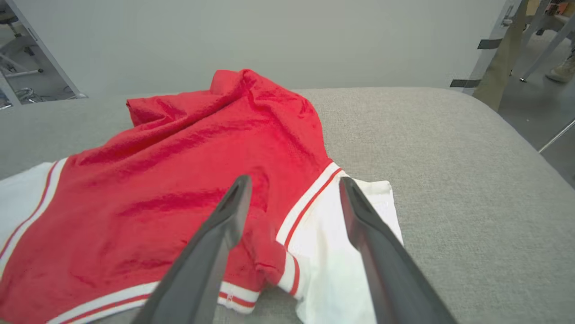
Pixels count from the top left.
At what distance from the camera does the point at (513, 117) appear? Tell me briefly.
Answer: In camera coordinates, the point at (513, 117) has a depth of 0.924 meters.
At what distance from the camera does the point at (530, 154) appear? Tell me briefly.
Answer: In camera coordinates, the point at (530, 154) has a depth of 0.254 meters.
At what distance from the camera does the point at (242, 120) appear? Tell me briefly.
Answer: In camera coordinates, the point at (242, 120) has a depth of 0.287 meters.
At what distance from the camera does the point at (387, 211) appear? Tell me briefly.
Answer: In camera coordinates, the point at (387, 211) has a depth of 0.198 meters.
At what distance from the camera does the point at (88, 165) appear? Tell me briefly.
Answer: In camera coordinates, the point at (88, 165) has a depth of 0.251 meters.
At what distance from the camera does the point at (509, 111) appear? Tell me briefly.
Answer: In camera coordinates, the point at (509, 111) has a depth of 0.962 meters.
